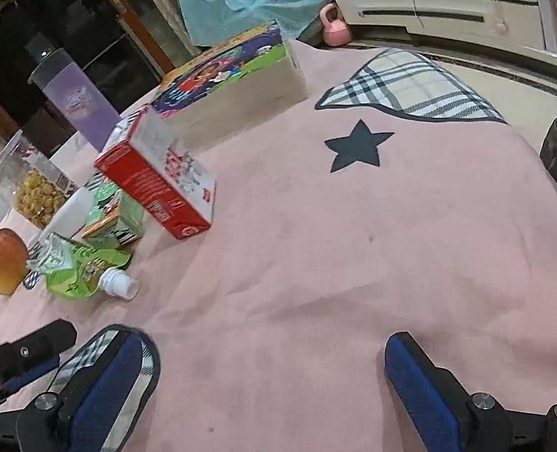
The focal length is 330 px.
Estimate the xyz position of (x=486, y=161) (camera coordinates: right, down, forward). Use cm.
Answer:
(10.9, -3.5, 14.3)

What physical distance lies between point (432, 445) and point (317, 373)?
0.060m

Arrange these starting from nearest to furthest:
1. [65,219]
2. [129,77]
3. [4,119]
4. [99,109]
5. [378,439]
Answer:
[378,439], [65,219], [99,109], [4,119], [129,77]

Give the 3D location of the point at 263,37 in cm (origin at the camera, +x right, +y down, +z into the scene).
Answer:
(-1.5, -21.6, 32.7)

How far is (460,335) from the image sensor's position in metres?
0.102

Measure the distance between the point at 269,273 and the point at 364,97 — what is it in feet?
0.514

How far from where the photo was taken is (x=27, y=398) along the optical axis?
18.8 centimetres

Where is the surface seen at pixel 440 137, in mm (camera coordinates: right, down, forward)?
(96, -53, 170)

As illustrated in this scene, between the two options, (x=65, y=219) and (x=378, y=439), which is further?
(x=65, y=219)

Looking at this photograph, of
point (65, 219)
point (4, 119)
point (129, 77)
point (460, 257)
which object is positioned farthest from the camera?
point (129, 77)

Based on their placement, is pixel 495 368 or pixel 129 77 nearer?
pixel 495 368

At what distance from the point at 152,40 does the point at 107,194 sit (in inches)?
101.30

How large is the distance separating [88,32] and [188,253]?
3.646m

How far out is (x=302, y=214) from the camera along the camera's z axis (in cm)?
18.4

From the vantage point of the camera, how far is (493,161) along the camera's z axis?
14.1 cm

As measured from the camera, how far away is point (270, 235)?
0.184 metres

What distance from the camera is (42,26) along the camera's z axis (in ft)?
7.130

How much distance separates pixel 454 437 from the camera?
0.058 metres

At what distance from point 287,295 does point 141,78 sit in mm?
3812

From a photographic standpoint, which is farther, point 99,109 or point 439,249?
point 99,109

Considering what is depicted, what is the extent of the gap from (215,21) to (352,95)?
6.591ft

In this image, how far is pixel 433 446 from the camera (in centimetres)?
6.5

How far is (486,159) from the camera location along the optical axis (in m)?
0.143
